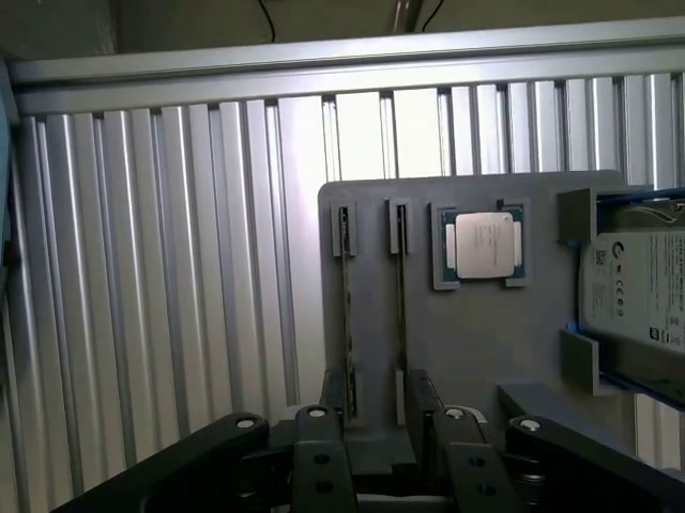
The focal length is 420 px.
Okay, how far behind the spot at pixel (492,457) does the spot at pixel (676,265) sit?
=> 0.116 m
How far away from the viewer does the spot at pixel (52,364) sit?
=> 0.297 m
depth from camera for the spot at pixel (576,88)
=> 0.288 m
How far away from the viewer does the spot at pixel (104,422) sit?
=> 0.298 m
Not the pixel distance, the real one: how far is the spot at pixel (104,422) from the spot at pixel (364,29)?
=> 1.131 m
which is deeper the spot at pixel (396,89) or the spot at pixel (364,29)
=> The spot at pixel (364,29)
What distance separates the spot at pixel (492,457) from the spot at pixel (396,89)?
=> 0.261 m
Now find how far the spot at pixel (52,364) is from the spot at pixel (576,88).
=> 0.416 m
